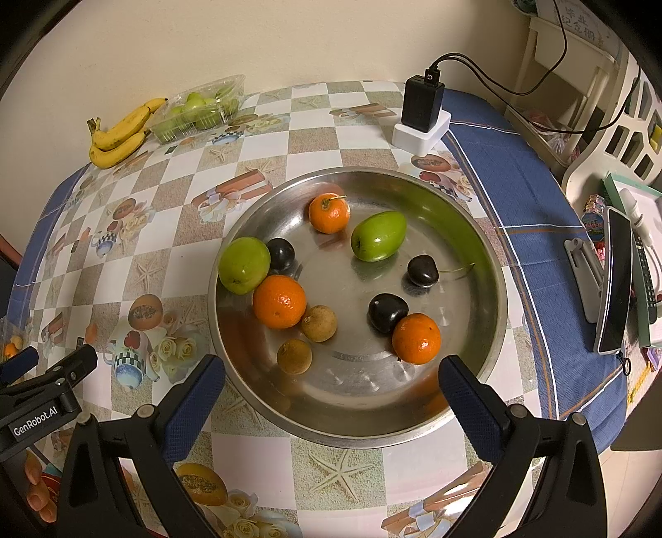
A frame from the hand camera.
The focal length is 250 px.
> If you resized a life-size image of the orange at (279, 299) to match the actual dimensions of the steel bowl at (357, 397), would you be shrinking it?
no
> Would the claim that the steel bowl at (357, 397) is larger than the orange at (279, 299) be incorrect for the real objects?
no
